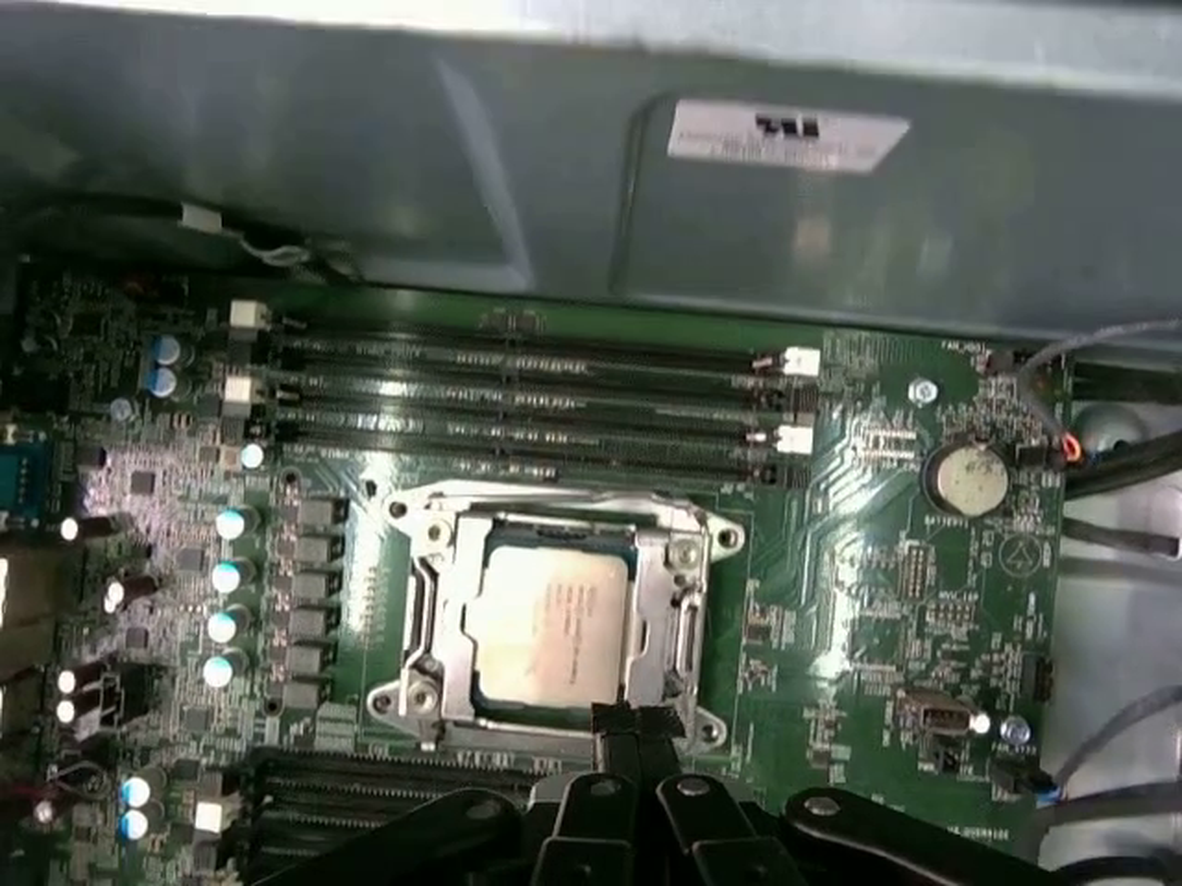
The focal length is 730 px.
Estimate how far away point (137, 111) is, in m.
0.115
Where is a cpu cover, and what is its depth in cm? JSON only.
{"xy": [431, 613], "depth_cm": 20.4}
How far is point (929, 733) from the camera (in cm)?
20.8
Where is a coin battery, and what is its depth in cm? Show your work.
Pixel: (964, 478)
Edges: (959, 514), (970, 441)
Size in pixels = √((970 - 959)² + (514 - 441)²) = 74 px
Physical size ≈ 2.1 cm
Depth = focal length × physical size / size in pixels = 730 × 2.1 / 74 = 20.7 cm
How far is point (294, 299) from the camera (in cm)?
20.9
